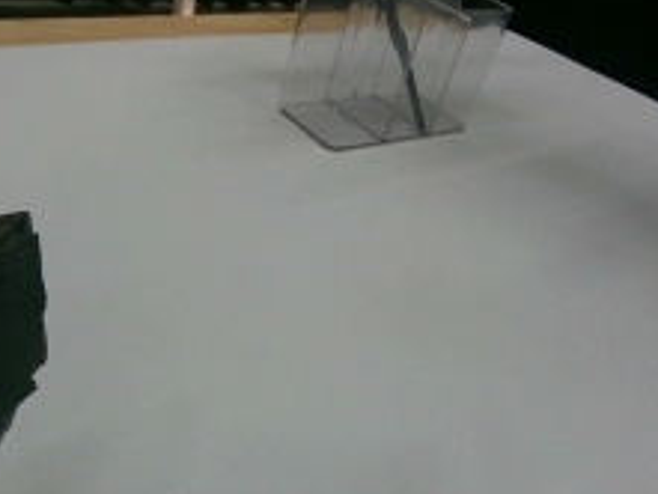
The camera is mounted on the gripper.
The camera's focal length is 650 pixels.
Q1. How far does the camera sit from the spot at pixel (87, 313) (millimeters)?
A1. 232 millimeters

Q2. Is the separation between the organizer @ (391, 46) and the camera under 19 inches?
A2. yes

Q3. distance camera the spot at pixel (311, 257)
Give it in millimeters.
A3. 292 millimeters

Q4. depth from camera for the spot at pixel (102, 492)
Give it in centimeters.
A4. 18.1 centimeters

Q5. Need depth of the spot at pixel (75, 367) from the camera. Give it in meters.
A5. 0.211 meters

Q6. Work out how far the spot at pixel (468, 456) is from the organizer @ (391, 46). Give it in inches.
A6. 8.9 inches

